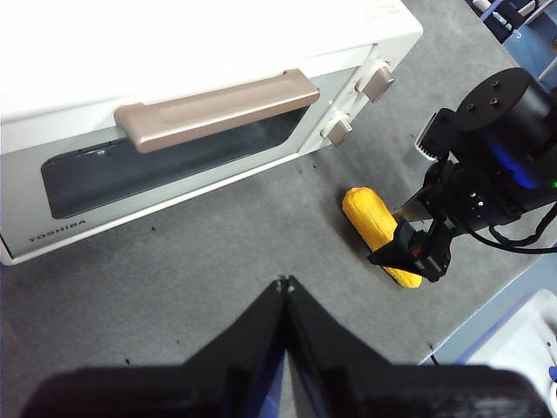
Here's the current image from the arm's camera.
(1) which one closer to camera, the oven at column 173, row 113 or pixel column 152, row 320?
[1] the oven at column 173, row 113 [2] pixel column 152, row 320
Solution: [1] the oven at column 173, row 113
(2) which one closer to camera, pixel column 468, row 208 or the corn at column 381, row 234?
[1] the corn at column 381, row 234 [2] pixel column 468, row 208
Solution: [2] pixel column 468, row 208
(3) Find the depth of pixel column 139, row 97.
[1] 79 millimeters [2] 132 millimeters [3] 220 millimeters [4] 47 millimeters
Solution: [3] 220 millimeters
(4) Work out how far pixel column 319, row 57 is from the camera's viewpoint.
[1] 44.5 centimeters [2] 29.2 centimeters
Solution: [2] 29.2 centimeters
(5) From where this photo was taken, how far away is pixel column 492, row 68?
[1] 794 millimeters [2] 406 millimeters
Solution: [1] 794 millimeters
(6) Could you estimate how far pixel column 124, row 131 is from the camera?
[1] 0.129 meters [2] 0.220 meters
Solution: [2] 0.220 meters
